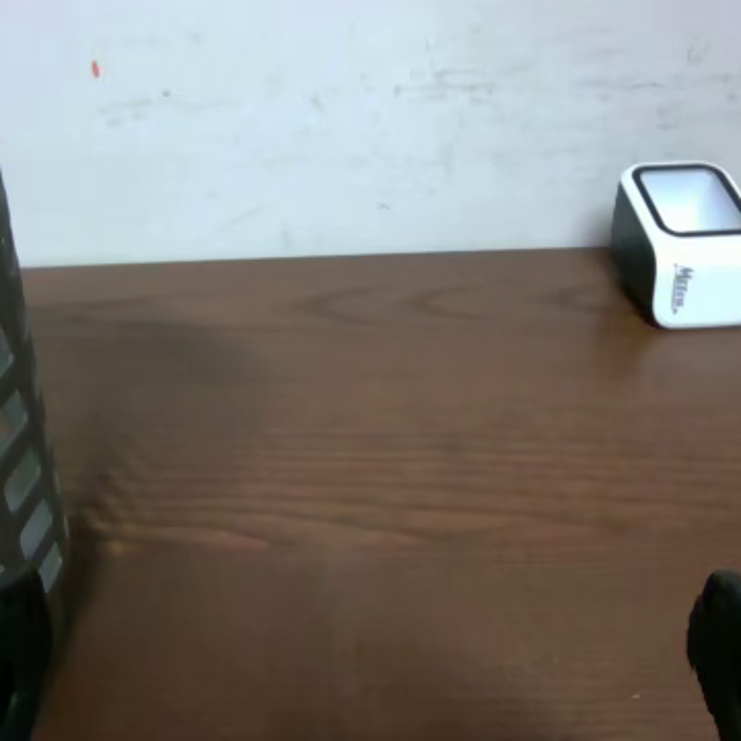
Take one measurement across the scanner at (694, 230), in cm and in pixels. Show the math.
True size ≈ 12.5 cm
Edges: (694, 163), (694, 328)
Size in pixels = 328 - 163 = 165 px
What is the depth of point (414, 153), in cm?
57.1
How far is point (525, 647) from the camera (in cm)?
27.0
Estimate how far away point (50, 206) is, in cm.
56.9
